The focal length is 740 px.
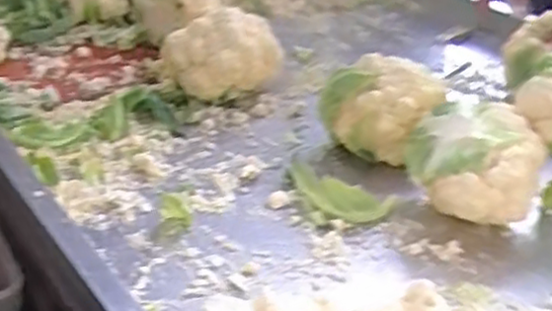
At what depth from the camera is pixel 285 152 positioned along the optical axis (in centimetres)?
108.0

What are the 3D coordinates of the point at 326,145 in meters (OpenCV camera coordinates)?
(0.074, -0.015, 1.095)

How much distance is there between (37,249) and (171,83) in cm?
46.5

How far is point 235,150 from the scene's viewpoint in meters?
1.082

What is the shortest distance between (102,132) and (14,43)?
1.029 ft

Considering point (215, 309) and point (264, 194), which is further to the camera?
point (264, 194)

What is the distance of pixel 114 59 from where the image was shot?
127.1cm

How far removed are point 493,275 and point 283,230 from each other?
0.255 m

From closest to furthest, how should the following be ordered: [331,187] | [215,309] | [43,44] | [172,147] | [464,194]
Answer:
[215,309] < [464,194] < [331,187] < [172,147] < [43,44]

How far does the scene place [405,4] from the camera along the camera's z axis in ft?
5.354

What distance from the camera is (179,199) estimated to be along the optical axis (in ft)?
3.084

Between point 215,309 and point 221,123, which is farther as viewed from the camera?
point 221,123

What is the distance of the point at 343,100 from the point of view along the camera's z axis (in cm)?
103.6

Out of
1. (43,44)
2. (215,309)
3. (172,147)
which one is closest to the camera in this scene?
(215,309)

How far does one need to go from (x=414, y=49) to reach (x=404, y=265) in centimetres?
72.0

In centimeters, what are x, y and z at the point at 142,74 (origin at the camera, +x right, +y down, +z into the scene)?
(-22.6, -13.7, 125.0)

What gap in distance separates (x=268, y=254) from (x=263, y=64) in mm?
401

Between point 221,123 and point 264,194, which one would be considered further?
point 221,123

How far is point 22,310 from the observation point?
95.4 cm

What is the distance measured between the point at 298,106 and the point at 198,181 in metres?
0.273

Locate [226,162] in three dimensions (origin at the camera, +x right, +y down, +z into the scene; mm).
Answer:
(-70, 10, 1048)

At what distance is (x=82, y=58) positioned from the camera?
1272 mm

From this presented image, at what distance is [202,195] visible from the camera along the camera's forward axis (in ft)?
3.166
